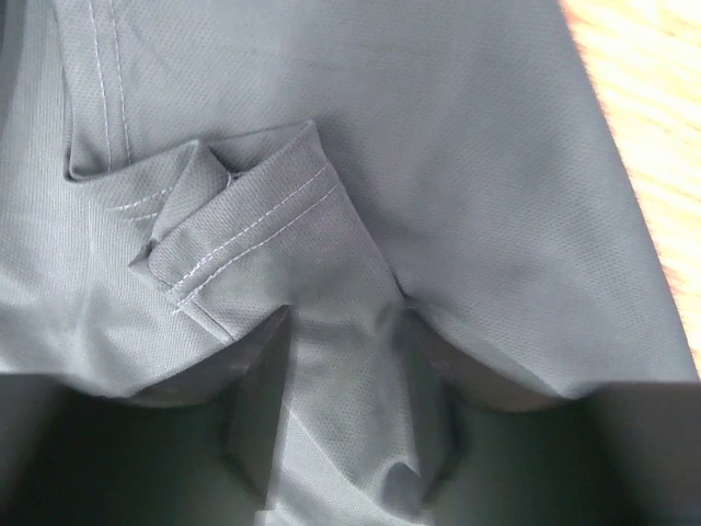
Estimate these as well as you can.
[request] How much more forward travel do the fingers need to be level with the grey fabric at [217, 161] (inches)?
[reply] About 1.1 inches.
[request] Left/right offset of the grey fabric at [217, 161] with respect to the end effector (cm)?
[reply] About 4.0 centimeters to the left, I think.
